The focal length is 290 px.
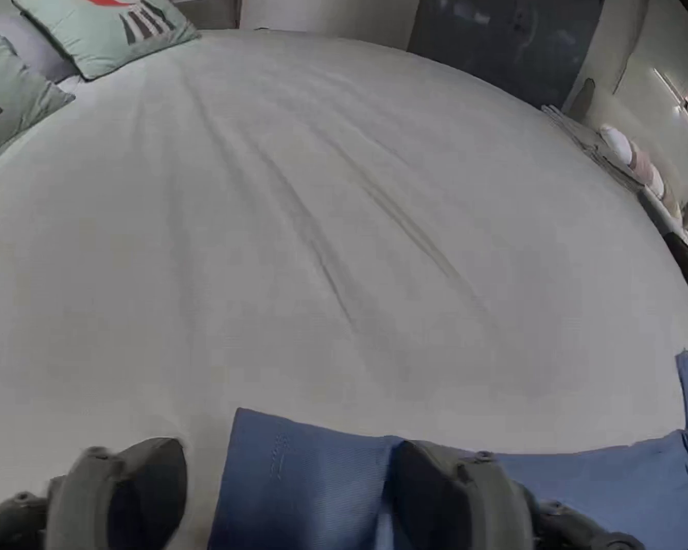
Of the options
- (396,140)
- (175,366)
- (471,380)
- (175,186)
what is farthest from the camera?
(396,140)

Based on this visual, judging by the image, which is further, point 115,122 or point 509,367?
point 115,122

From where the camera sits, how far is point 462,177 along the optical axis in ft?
0.795

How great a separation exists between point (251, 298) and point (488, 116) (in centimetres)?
51.5

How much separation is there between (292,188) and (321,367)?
0.118 metres

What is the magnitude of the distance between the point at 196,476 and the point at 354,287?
110mm

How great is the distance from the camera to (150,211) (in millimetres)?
151

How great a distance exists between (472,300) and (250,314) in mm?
119

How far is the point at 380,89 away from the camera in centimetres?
36.9

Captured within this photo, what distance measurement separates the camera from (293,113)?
0.259 meters

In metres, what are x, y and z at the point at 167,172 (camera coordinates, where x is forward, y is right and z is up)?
(0.177, -0.122, 0.079)

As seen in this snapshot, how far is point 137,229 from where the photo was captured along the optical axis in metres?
0.141

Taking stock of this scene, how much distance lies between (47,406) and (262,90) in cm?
36.0

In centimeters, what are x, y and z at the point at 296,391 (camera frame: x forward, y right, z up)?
(10.8, -1.8, -4.6)

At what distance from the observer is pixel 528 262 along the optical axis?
0.632ft

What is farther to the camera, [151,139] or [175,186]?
[151,139]

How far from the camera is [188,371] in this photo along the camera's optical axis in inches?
4.04

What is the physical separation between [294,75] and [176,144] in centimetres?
24.5

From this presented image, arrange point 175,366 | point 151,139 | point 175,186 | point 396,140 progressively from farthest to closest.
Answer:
point 396,140, point 151,139, point 175,186, point 175,366

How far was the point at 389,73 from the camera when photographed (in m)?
0.463

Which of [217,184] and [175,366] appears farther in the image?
[217,184]

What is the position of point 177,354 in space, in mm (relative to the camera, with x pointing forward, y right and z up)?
(106, -69, -32)

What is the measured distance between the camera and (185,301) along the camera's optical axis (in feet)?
0.397
